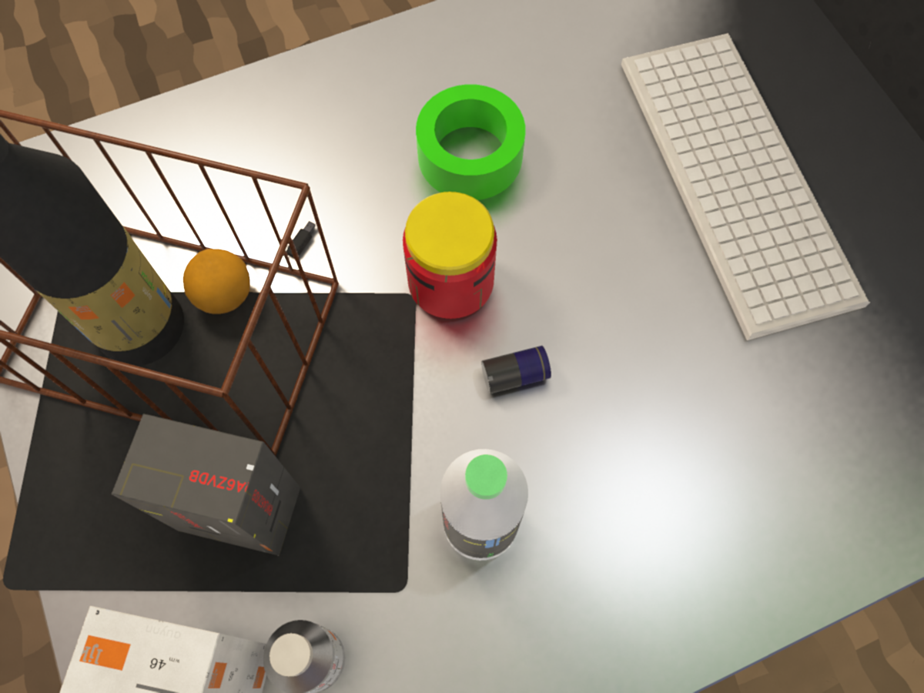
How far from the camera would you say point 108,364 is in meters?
0.63

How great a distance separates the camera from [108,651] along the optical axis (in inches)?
22.08

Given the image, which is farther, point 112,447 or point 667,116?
point 667,116

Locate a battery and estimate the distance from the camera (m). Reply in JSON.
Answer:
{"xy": [516, 369], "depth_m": 0.794}

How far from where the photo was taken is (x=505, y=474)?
59.9 centimetres

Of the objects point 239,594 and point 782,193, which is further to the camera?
point 782,193

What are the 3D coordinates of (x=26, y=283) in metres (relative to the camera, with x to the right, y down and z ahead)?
(-0.429, -0.062, 0.828)

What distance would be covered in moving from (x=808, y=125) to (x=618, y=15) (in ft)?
0.84

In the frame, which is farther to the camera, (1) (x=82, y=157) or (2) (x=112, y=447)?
(1) (x=82, y=157)

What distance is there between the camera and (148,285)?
0.75 meters

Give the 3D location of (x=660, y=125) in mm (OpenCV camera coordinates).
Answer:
(217, -242, 921)

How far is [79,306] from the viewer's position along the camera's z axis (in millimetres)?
700

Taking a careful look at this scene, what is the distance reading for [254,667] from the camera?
676mm

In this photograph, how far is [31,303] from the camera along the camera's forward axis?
84.6 cm

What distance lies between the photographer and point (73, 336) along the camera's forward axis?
0.84 metres

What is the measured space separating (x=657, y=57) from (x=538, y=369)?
0.41 metres

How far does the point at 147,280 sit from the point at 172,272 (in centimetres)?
12.5

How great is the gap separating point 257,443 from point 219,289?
221 mm
